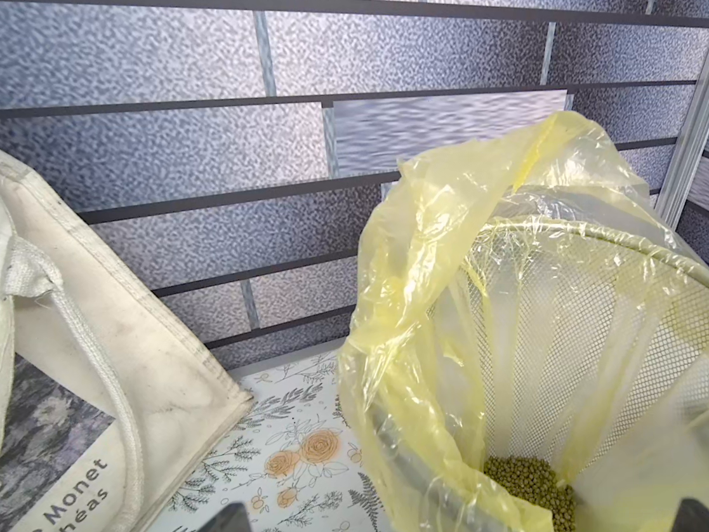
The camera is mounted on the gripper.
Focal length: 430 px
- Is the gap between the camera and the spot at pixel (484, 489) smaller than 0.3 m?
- yes
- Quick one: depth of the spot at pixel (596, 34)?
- It's 53.7 cm away.
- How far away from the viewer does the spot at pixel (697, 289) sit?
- I'd estimate 23.6 cm.
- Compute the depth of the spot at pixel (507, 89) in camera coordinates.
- Estimated at 54.3 cm.
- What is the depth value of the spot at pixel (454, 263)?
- That's 19.8 cm.
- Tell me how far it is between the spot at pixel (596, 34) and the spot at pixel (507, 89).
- About 15.2 cm, straight-line.
